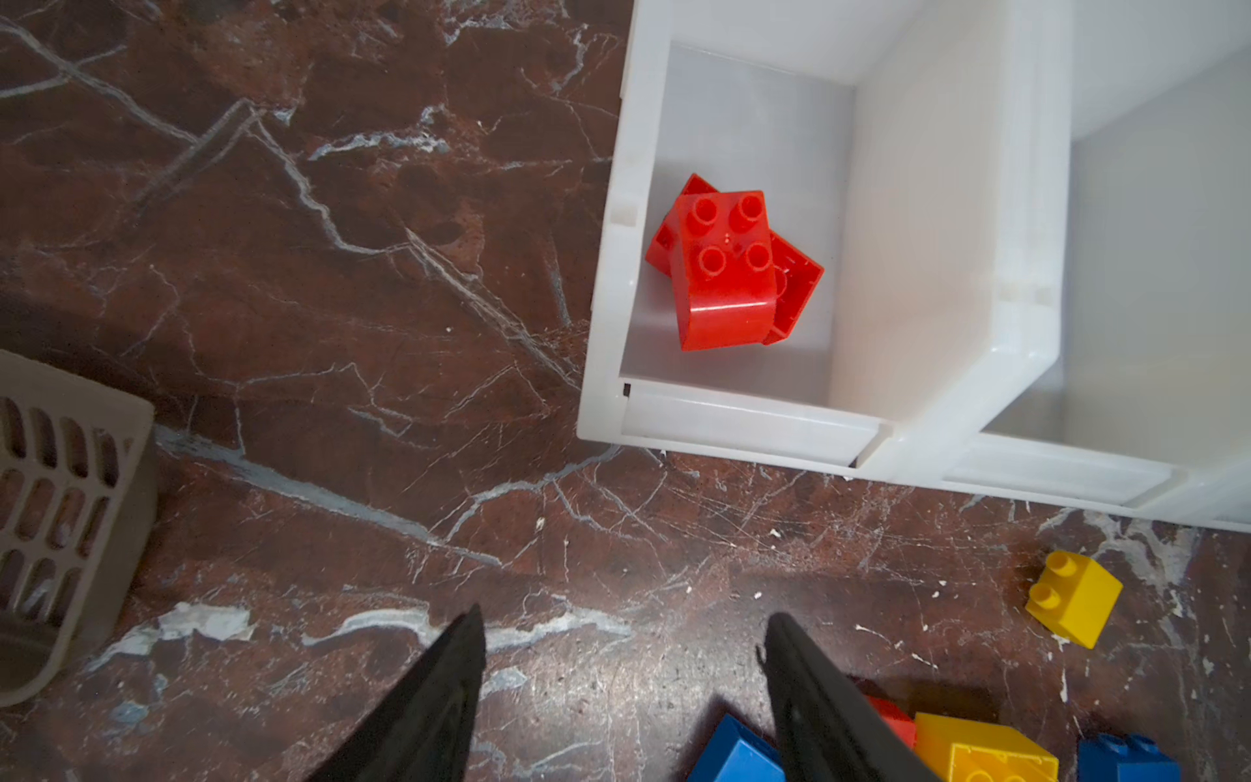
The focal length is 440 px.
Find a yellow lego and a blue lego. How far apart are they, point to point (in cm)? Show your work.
Yellow lego: pixel (1075, 593), depth ≈ 19.2 cm
Blue lego: pixel (1105, 753), depth ≈ 19.6 cm
Difference across the image ≈ 7.1 cm
Depth difference = 19.6 − 19.2 = 0.4 cm
Distance = √(difference across the image² + depth difference²) = √(7.1² + 0.4²) = 7.1 cm
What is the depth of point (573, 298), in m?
0.190
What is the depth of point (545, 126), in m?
0.194
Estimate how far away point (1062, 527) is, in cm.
21.1
